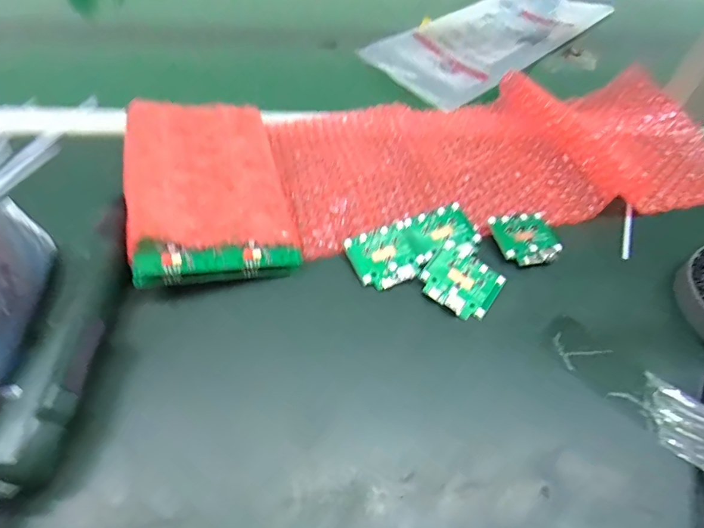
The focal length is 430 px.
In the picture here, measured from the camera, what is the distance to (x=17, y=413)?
0.798ft

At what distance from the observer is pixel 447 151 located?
468 mm

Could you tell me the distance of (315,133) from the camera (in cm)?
47.8

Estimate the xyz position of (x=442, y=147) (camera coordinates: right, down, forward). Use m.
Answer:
(0.097, -0.126, 0.470)

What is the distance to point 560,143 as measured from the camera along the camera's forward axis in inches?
17.68

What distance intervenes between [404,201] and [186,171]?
200mm

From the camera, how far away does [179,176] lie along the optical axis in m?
0.369

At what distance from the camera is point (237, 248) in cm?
34.2

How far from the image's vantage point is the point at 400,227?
0.388m

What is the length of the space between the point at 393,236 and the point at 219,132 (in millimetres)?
205

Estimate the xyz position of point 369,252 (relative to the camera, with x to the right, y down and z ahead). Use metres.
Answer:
(0.015, -0.010, 0.370)

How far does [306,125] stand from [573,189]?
28.6 centimetres

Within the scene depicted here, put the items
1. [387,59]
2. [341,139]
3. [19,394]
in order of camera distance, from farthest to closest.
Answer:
[387,59] > [341,139] > [19,394]

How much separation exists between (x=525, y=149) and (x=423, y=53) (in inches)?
8.46

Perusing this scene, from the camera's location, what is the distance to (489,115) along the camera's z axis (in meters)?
0.517

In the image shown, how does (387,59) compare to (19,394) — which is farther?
(387,59)

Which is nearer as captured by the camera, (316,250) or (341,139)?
(316,250)

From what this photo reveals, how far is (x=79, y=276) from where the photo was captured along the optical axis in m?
0.312

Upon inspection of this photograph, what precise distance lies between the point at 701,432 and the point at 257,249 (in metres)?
0.334

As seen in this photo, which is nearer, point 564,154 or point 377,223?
point 377,223

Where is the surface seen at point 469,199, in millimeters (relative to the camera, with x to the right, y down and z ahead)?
(115, -63, 426)

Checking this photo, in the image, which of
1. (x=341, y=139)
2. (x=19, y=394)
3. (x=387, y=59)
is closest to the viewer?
(x=19, y=394)

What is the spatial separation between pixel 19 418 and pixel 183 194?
191 mm
